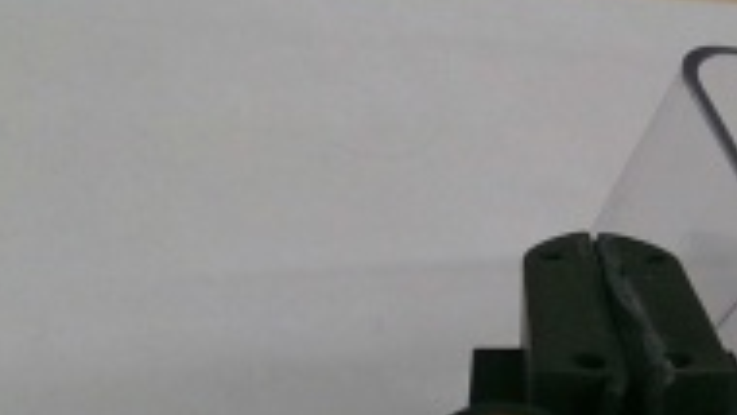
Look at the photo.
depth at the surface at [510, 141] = 0.239 meters.
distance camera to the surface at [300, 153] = 0.222 meters.
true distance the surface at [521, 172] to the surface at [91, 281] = 0.111 meters.
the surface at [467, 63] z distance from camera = 0.258 meters.
